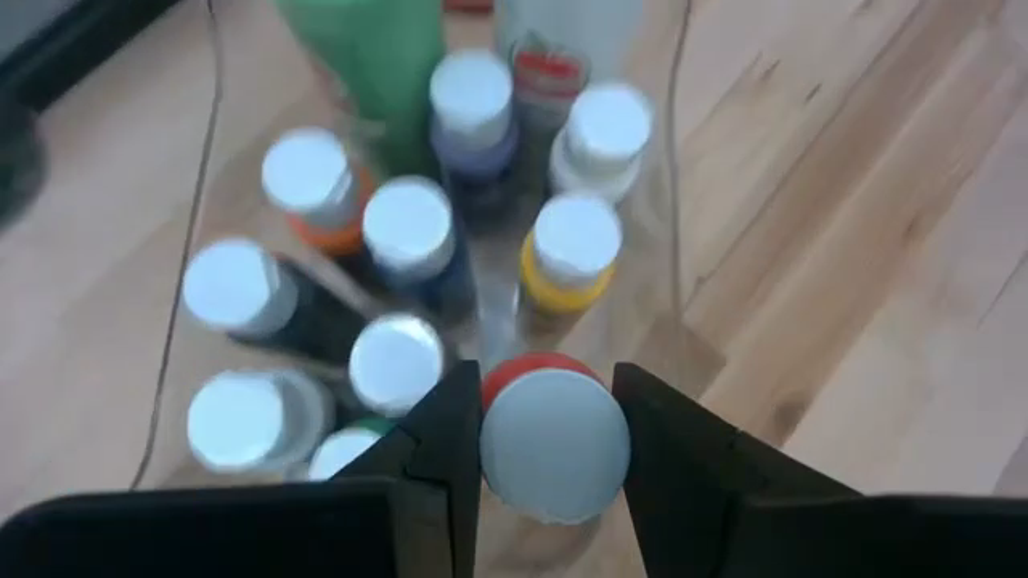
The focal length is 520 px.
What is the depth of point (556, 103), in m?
0.187
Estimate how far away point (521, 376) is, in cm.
9.0
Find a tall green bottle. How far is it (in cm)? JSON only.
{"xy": [373, 39], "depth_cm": 15.3}
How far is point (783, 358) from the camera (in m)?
0.256
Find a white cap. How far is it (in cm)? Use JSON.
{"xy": [236, 286], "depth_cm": 15.2}
